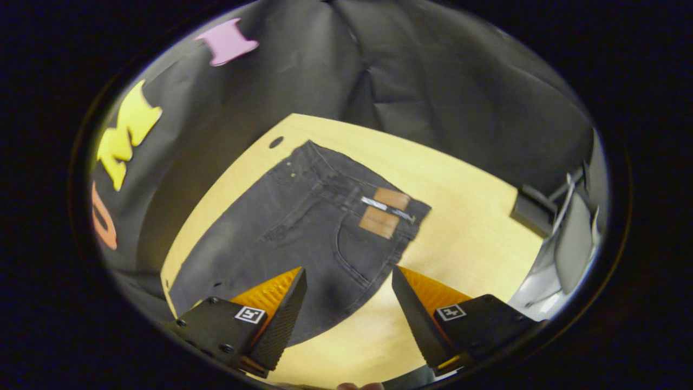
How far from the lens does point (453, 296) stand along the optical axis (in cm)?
7.6

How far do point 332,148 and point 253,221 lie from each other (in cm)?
19.8

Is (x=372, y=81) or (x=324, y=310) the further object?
(x=372, y=81)

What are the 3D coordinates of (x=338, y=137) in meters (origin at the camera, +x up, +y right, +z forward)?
(0.138, -0.019, 0.322)

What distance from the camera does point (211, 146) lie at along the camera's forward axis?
374mm

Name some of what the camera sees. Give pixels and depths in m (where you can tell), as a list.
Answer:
- black box [533,208]
- wooden table [465,228]: 0.140 m

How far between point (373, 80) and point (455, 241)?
80.8 centimetres

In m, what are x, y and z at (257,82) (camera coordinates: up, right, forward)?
(0.401, -0.271, 0.355)

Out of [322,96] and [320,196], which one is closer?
[320,196]

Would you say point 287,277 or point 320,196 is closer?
point 287,277

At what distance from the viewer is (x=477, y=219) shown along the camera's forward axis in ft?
0.458

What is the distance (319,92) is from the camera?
522 mm

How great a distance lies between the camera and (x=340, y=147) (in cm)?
29.3

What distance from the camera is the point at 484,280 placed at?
0.105 m

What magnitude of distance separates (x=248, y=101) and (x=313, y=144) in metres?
0.308

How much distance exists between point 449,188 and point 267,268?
24.2 cm

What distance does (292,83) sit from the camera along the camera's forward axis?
1.425ft

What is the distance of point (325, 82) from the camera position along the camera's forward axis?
503 mm
